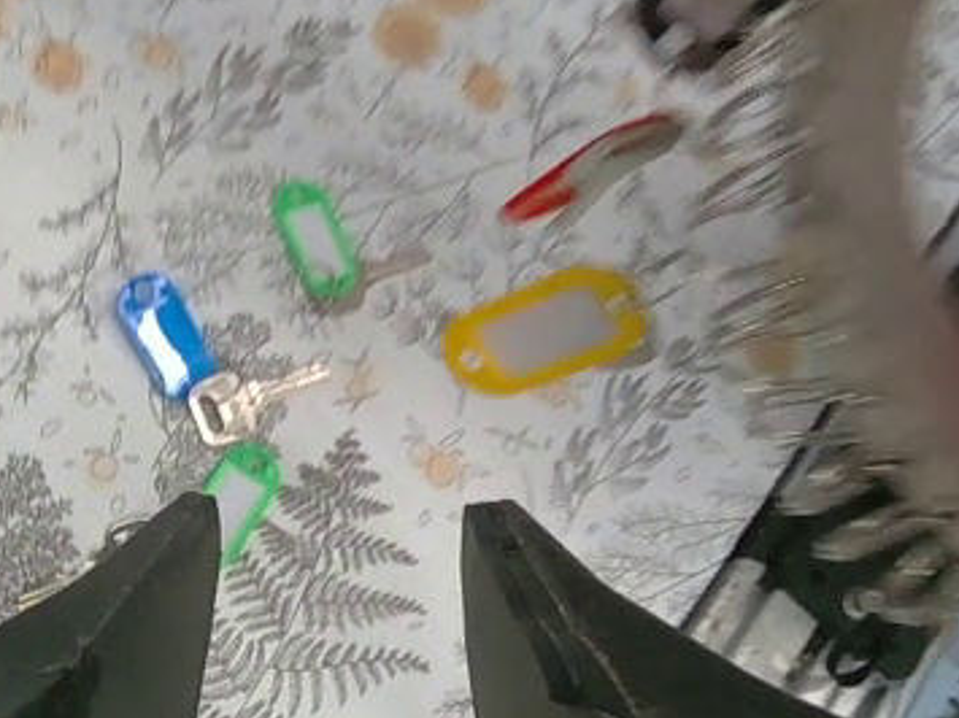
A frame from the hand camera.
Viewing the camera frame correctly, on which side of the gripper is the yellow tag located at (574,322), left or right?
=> right
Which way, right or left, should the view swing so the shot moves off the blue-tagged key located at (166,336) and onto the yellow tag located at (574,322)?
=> right
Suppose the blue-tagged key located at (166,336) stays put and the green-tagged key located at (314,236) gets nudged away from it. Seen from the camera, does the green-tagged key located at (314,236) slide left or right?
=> right
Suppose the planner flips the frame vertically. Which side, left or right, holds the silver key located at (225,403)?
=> left
